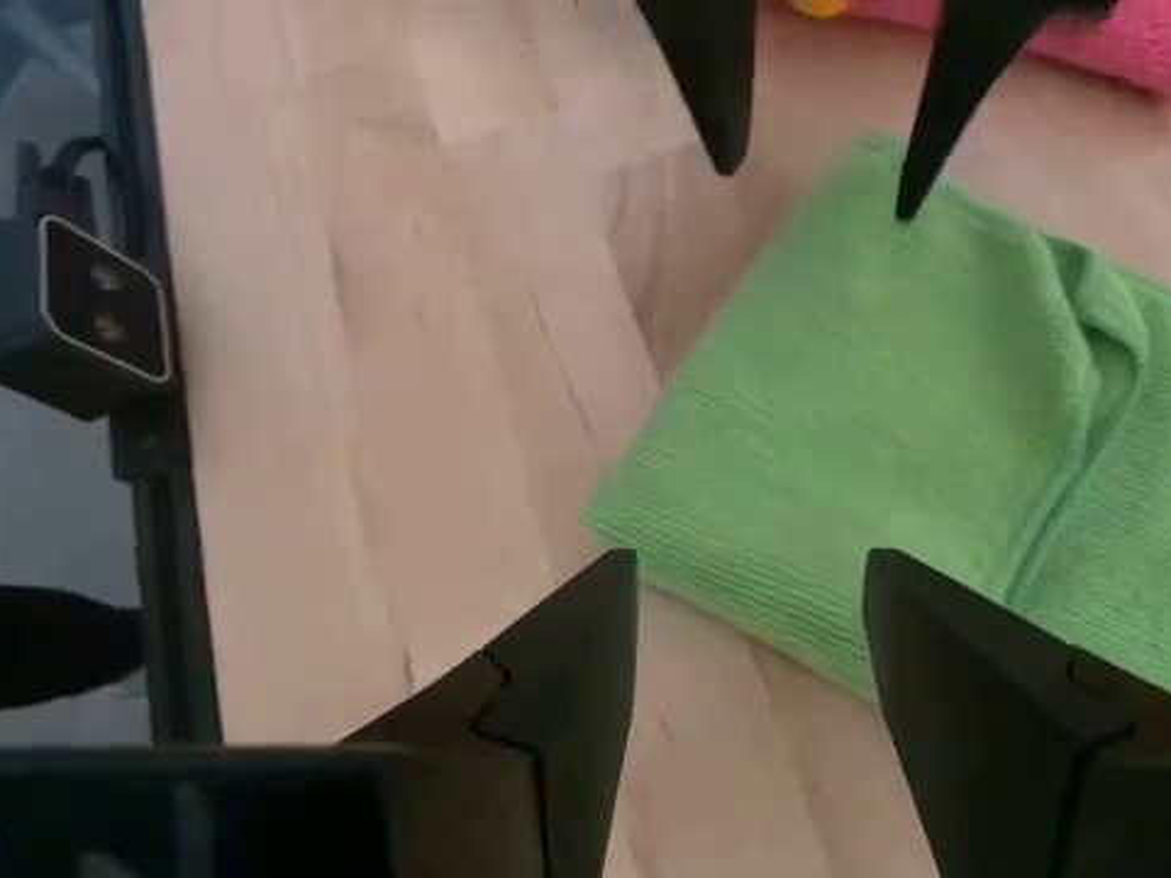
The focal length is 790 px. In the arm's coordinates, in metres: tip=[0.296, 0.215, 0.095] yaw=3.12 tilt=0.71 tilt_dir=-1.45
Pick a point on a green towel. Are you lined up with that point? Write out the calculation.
Green towel: pixel (1169, 471)
Going straight down, the gripper lands at: (780, 647)
Error right in the image ≈ 0.109 m
Error up in the image ≈ 0.046 m
Image right, in the arm's axes = (cos(yaw), sin(yaw)) = (cos(3.12), sin(3.12)) = (-1.000, 0.022)
Image up, in the arm's axes = (-sin(yaw), cos(yaw)) = (-0.022, -1.000)
Move = error right × image right + error up × image up = 0.109 × (-1.000, 0.022) + 0.046 × (-0.022, -1.000) = (-0.110, -0.044) m
Goal = tip + move = (0.296, 0.215) + (-0.110, -0.044) = (0.186, 0.171) m
Length of the move = √((-0.110)² + (-0.044)²) = 0.118 m
Lined up (within 0.02 m)? 0.118 ≥ 0.02, so no
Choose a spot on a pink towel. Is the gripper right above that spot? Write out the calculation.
Pink towel: pixel (1169, 45)
Going straight down, the gripper lands at: (780, 647)
Error right in the image ≈ 0.126 m
Error up in the image ≈ 0.179 m
Image right, in the arm's axes = (cos(yaw), sin(yaw)) = (cos(3.12), sin(3.12)) = (-1.000, 0.022)
Image up, in the arm's axes = (-sin(yaw), cos(yaw)) = (-0.022, -1.000)
Move = error right × image right + error up × image up = 0.126 × (-1.000, 0.022) + 0.179 × (-0.022, -1.000) = (-0.130, -0.176) m
Goal = tip + move = (0.296, 0.215) + (-0.130, -0.176) = (0.166, 0.039) m
Length of the move = √((-0.130)² + (-0.176)²) = 0.219 m
Lined up (within 0.02 m)? 0.219 ≥ 0.02, so no
